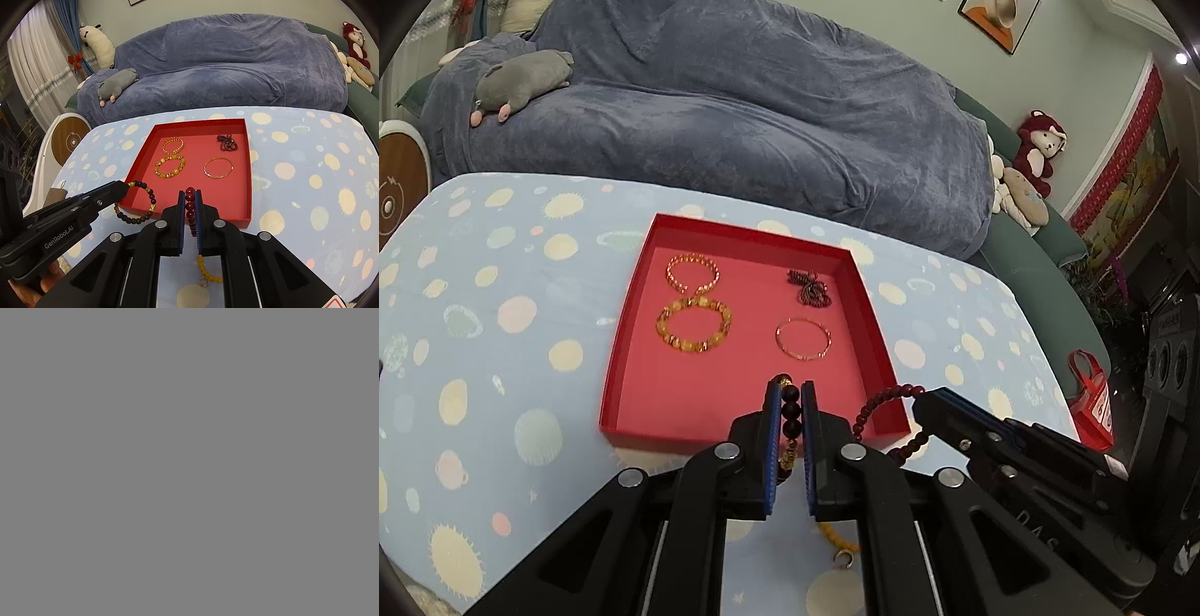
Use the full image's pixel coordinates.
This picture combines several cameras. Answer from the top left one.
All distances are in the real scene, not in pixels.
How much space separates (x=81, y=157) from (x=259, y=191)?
64.4 cm

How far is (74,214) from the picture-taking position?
6.7cm

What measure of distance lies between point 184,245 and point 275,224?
0.159 meters

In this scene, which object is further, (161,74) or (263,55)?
(161,74)

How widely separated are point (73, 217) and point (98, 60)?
207.9 cm

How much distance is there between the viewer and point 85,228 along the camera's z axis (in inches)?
2.91

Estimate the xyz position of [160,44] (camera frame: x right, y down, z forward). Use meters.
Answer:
(-0.285, -1.103, 1.079)

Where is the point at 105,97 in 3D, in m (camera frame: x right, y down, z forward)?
(-0.710, -0.518, 1.000)

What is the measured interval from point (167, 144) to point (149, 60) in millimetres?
1263

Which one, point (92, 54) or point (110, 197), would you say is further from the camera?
point (92, 54)

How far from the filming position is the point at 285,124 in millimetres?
343

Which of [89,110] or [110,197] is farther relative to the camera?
[89,110]

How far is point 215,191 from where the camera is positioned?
0.892 feet

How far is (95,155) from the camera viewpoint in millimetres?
469

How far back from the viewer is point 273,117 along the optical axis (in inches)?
14.77

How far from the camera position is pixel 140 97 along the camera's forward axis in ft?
3.046

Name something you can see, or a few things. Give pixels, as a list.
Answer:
- yellow bead bracelet [207, 275]
- dark red bead bracelet [190, 205]

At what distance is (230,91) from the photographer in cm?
77.3
